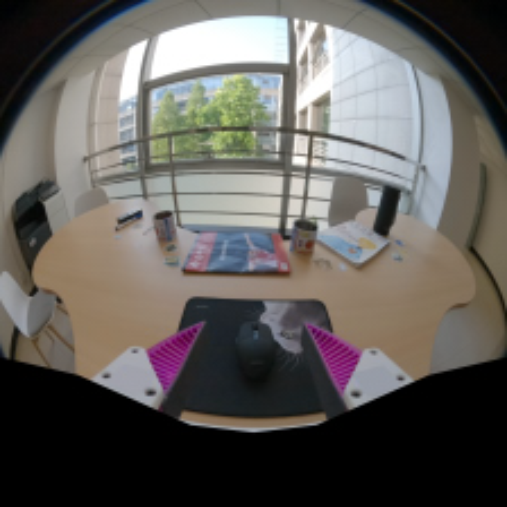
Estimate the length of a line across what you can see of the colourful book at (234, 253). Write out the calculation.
Actual size ≈ 28.2 cm
Edge pixels: (188, 253), (286, 253)
Apparent size = 286 − 188 = 98 px
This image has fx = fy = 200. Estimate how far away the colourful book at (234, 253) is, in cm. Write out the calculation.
Distance from the camera = focal length × actual size / apparent size = 200 × 28.2 / 98 = 57.6 cm
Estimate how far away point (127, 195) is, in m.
1.951
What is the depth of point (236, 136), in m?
1.593
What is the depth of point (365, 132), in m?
1.841
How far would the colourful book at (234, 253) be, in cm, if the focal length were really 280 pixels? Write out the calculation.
Distance from the camera = focal length × actual size / apparent size = 280 × 28.2 / 98 = 80.6 cm
